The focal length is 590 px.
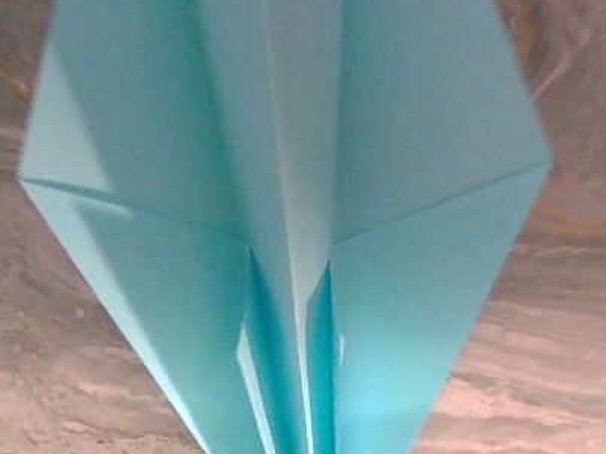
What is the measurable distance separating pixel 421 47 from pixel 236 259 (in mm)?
57

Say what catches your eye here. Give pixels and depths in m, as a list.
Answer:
- paper plane (292, 179): 0.111 m

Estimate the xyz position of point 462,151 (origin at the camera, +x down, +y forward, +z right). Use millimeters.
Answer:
(-15, 120, 33)

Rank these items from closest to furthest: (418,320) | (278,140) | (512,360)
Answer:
(278,140) → (418,320) → (512,360)

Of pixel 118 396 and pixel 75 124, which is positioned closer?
pixel 75 124

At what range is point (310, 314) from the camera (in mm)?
121

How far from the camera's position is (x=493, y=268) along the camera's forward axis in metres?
0.12

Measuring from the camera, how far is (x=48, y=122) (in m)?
0.11

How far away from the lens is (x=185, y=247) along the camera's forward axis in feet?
0.40

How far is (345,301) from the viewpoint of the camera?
0.13 meters

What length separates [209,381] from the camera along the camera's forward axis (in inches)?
4.95

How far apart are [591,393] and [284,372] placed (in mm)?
86

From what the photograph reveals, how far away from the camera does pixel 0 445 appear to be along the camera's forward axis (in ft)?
0.51

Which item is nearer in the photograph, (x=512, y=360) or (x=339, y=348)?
(x=339, y=348)

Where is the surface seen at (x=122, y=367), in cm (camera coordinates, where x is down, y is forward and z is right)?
(3.6, 15.3, -4.6)

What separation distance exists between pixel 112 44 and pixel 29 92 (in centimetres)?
4.6

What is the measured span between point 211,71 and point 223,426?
0.245 feet

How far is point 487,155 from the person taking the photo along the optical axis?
0.392 ft
